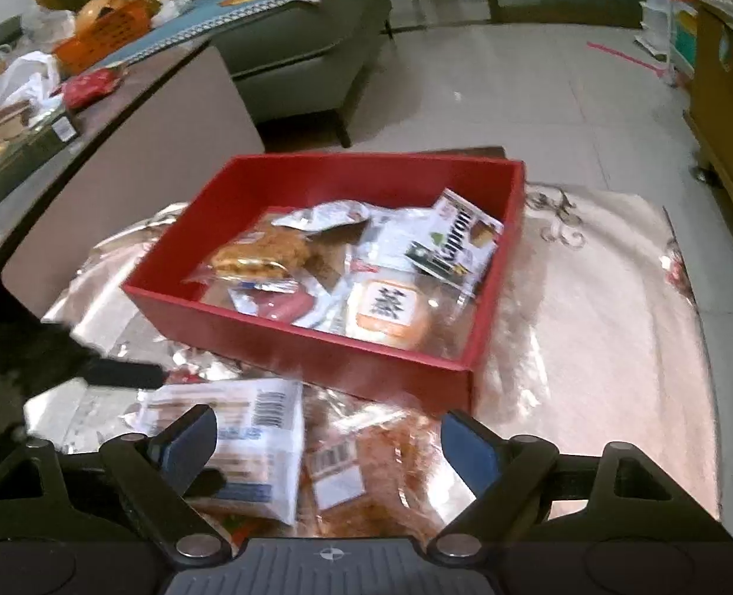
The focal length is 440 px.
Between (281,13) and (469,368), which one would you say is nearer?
(469,368)

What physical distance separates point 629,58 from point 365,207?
1.362 metres

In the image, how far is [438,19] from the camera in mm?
1661

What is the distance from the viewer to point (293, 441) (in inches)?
9.73

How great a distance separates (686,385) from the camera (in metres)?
0.237

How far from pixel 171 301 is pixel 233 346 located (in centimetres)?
5.7

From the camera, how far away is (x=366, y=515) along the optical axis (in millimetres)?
222

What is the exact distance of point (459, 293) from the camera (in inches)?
12.06

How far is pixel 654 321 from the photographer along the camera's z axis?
0.274 meters

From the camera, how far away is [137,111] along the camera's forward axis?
1.805 ft

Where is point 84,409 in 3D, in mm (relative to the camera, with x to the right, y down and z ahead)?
(-264, 104, 344)

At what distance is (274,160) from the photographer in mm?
409

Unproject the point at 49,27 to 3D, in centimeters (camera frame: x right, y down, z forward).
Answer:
(-88.8, -80.2, 83.9)

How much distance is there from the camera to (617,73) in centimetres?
106.1

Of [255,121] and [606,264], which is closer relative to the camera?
[606,264]

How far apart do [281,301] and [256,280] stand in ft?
0.089

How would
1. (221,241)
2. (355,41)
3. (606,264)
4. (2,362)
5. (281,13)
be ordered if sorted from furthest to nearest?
(355,41)
(281,13)
(221,241)
(606,264)
(2,362)

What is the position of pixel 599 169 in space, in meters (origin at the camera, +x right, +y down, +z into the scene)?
(0.493, -0.272, 0.807)

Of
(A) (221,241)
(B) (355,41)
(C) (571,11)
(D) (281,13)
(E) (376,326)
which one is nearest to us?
(E) (376,326)

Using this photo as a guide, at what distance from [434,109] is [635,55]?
822mm

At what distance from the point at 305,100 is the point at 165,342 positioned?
73.6 centimetres

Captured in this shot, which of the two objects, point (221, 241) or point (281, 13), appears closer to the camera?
point (221, 241)

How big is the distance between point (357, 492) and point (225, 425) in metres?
0.091
